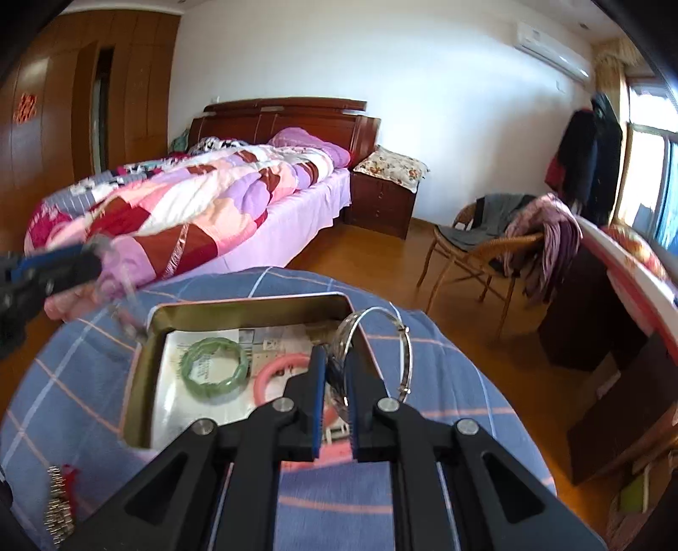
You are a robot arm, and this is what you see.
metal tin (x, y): (250, 309)
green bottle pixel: No green bottle visible.
